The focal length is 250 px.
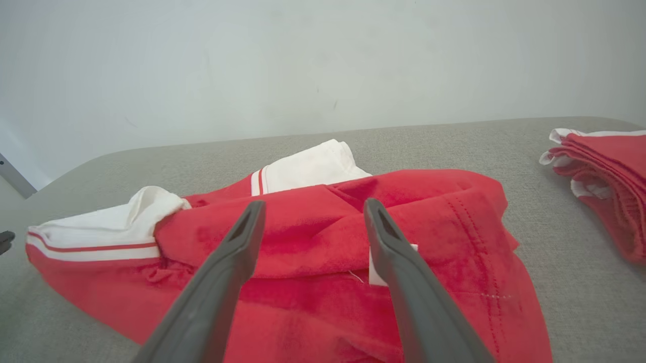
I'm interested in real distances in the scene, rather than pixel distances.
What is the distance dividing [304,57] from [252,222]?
19.99 inches

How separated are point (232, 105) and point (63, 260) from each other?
46.8 centimetres

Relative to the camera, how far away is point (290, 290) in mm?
172

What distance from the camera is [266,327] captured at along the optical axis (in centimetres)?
15.2

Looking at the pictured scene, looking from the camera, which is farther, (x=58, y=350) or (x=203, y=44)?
(x=203, y=44)

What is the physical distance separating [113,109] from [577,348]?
3.113 feet

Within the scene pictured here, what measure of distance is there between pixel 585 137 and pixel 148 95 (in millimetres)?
816

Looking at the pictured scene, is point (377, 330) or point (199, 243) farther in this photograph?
point (199, 243)

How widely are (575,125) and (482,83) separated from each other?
19.2 cm

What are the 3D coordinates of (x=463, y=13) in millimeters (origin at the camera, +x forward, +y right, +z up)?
(415, 245, 326)

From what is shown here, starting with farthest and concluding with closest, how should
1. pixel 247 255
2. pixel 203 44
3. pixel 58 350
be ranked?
pixel 203 44 → pixel 58 350 → pixel 247 255

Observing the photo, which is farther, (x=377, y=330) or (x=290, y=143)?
(x=290, y=143)

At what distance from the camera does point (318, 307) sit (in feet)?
0.517

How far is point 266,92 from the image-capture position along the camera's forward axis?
558 mm

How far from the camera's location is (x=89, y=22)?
20.63 inches

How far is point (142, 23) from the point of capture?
512 mm

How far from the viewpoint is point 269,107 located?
57.8 centimetres

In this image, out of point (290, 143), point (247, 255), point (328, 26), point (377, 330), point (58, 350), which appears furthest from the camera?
point (328, 26)

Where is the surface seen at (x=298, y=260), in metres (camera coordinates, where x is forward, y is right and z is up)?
(0.173, -0.018, -0.043)

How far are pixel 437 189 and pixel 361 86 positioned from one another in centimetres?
42.7

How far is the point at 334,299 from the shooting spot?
15.9cm

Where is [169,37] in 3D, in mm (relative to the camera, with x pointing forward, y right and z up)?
(520, -335, 355)

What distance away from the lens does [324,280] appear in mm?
167
